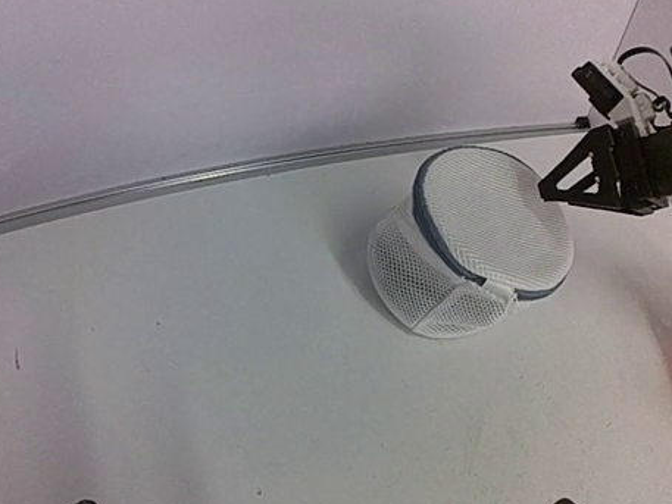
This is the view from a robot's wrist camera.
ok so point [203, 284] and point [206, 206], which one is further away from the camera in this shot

Looks like point [206, 206].

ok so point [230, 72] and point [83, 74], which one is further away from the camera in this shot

Looks like point [230, 72].

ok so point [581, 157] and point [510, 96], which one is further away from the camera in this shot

Looks like point [510, 96].

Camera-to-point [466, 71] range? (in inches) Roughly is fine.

28 inches.

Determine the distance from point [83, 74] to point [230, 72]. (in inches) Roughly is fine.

7 inches

